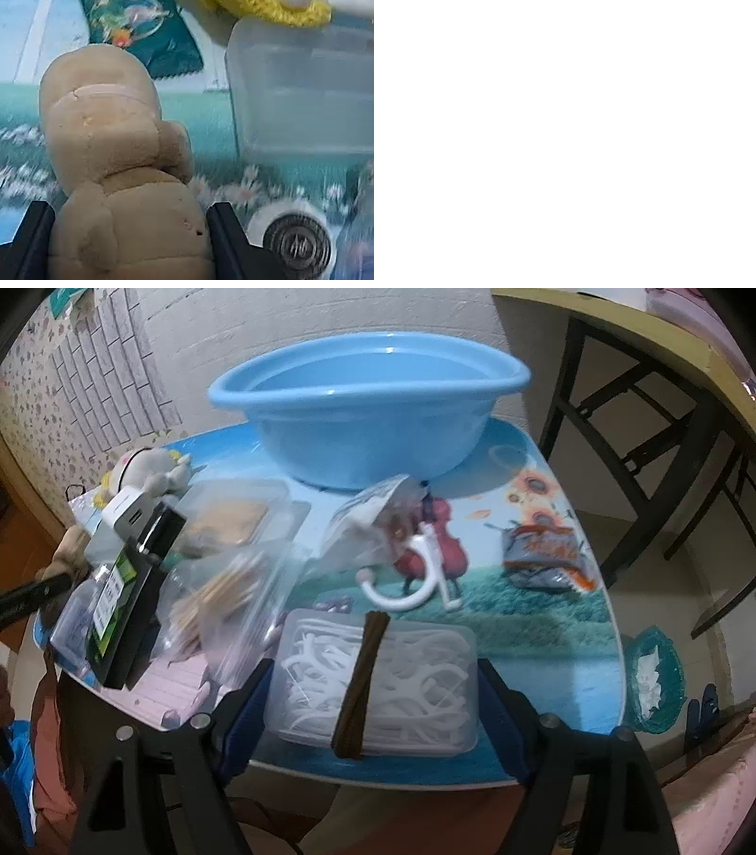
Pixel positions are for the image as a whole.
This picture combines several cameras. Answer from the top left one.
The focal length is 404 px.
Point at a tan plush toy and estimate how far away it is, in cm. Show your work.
Location: (119, 195)
Edges: (51, 233), (206, 227)
Span in pixels = √((206 − 51)² + (233 − 227)²) = 155 px
Real span ≈ 4.1 cm
Depth = focal length × real span ÷ span in pixels = 404 × 4.1 ÷ 155 = 10.7 cm
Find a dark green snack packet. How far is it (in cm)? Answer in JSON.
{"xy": [137, 19], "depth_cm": 19.4}
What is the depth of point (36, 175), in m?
0.156
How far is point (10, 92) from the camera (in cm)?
17.9
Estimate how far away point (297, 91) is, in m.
0.146
